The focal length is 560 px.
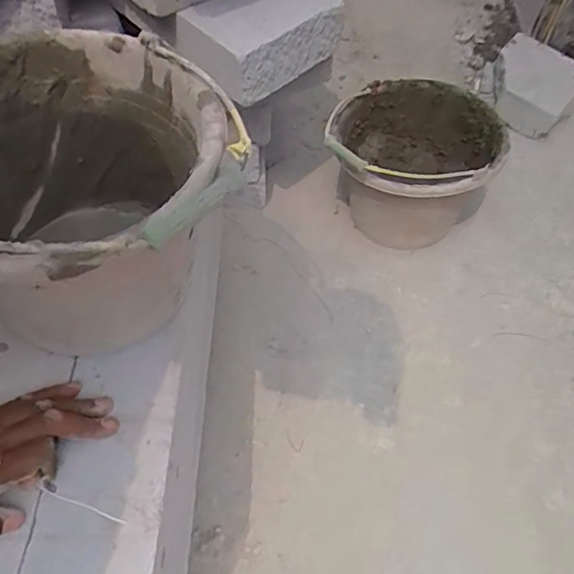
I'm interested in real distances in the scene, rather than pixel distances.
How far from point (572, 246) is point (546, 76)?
1.241 ft

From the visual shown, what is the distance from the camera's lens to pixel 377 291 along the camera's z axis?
0.903 meters

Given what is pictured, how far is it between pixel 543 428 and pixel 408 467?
204 millimetres

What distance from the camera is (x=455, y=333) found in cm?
86.0

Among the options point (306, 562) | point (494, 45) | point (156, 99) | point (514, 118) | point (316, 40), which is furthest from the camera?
point (494, 45)

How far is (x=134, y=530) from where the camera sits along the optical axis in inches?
17.13

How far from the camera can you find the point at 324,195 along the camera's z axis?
1.028m

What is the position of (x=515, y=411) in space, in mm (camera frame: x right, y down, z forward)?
(325, 178, 794)

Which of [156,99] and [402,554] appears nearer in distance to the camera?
[156,99]

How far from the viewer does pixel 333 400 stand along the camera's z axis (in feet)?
2.648

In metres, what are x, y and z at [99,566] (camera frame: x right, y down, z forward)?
(-0.142, 0.212, 0.422)

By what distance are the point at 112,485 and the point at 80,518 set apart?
0.034 metres

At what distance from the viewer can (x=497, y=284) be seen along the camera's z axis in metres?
0.907

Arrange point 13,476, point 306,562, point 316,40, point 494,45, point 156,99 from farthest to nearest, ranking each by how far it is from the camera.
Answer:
point 494,45, point 316,40, point 306,562, point 156,99, point 13,476

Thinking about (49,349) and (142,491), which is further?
(49,349)

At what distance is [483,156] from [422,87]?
0.153 meters

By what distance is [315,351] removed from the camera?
85.7 cm

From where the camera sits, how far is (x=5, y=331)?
535 mm

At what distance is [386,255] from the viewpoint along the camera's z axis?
0.947 m

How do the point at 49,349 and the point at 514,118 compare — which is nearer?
the point at 49,349

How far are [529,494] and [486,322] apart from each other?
0.256 m

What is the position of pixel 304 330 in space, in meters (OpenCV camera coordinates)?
(0.028, 0.067, 0.872)

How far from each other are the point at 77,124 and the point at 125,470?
1.101ft
